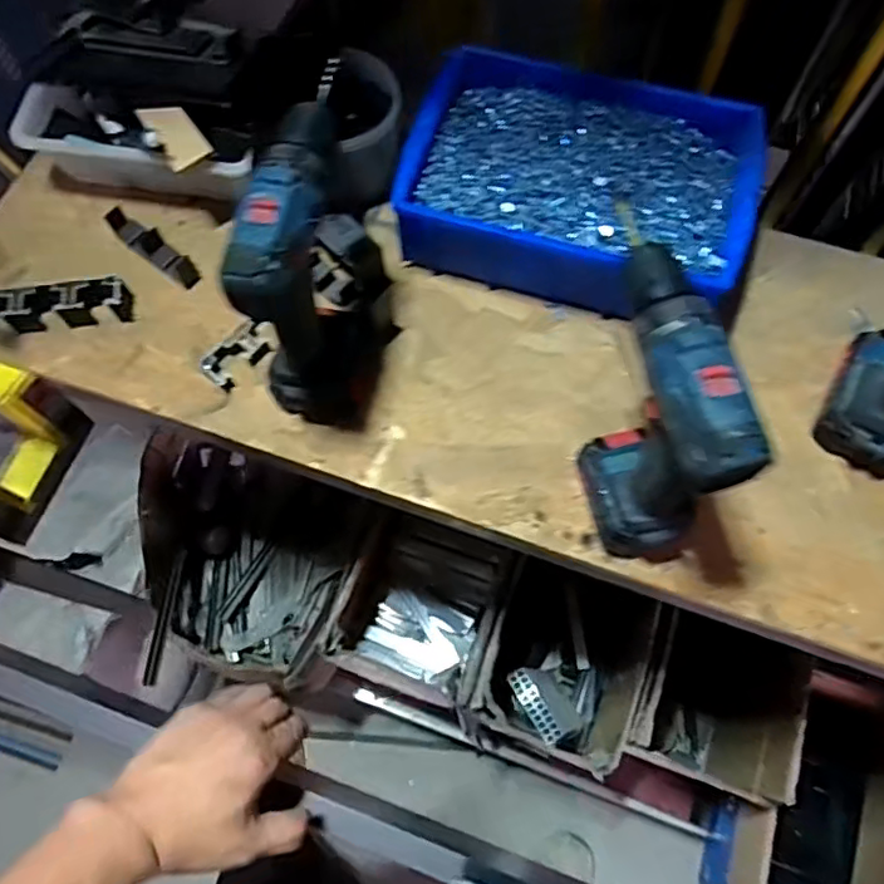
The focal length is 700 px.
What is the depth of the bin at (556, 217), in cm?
64.1
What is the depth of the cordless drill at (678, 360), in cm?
48.5
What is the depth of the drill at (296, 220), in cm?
54.5
